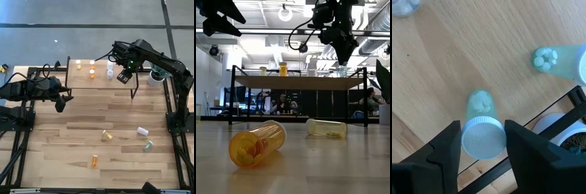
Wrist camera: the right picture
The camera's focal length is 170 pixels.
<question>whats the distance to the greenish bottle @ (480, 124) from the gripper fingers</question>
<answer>1.7 cm</answer>
